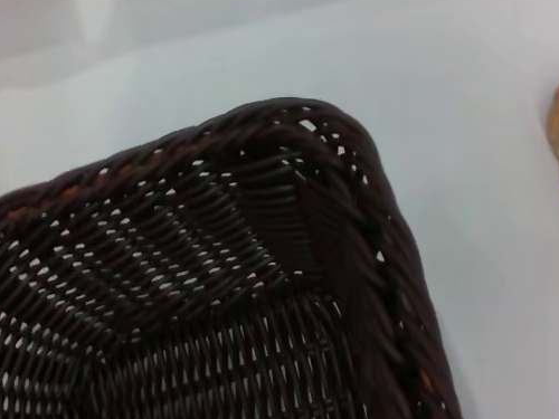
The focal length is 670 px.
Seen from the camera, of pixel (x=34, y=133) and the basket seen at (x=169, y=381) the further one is pixel (x=34, y=133).
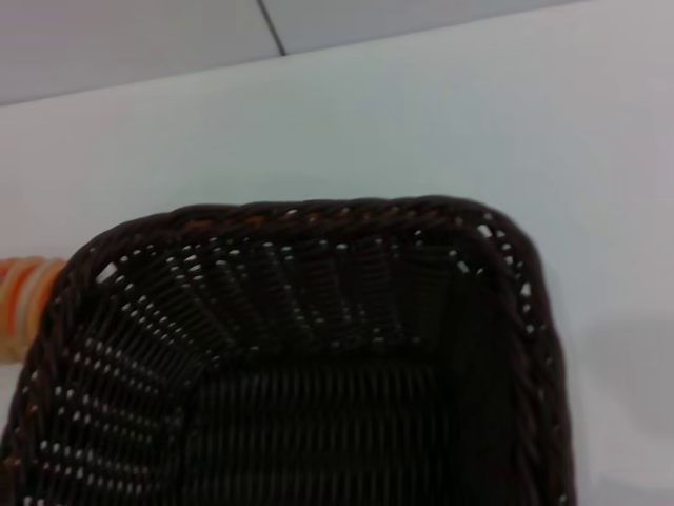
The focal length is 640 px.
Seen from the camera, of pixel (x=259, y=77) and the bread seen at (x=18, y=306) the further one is pixel (x=259, y=77).
